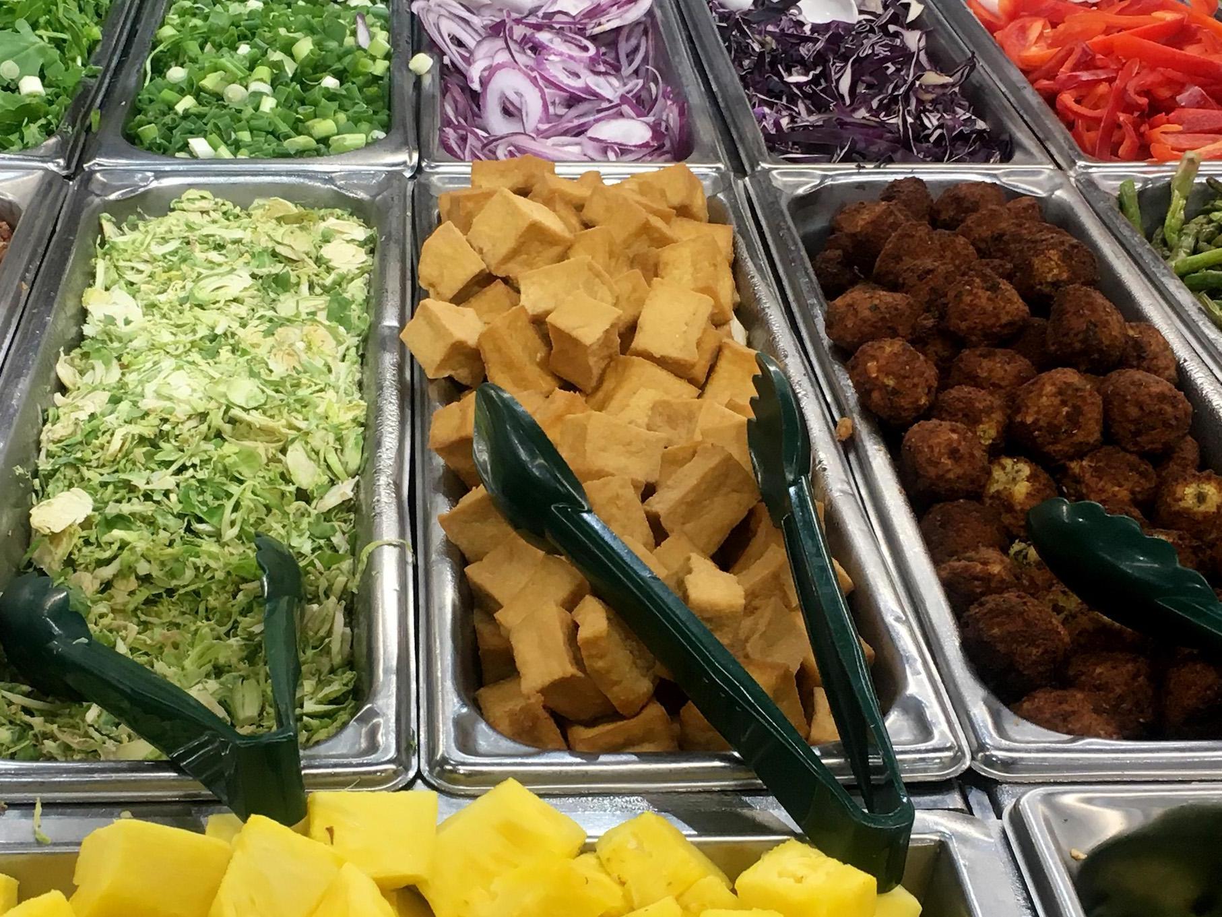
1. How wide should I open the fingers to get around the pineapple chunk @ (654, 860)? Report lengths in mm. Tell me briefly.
In reality, the pineapple chunk @ (654, 860) is 27 mm wide.
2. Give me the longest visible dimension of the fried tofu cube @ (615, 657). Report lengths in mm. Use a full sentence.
The physical length of the fried tofu cube @ (615, 657) comes to roughly 41 mm.
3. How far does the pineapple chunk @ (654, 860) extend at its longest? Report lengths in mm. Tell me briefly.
The length of the pineapple chunk @ (654, 860) is about 40 mm.
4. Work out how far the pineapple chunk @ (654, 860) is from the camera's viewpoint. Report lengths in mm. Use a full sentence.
The distance between the camera and the pineapple chunk @ (654, 860) comes out to 448 mm.
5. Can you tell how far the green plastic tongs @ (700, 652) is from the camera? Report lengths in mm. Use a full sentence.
The estimated depth of the green plastic tongs @ (700, 652) from the camera is 470 mm.
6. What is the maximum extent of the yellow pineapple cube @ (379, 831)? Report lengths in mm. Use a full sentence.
The longest measurement of the yellow pineapple cube @ (379, 831) is around 38 mm.
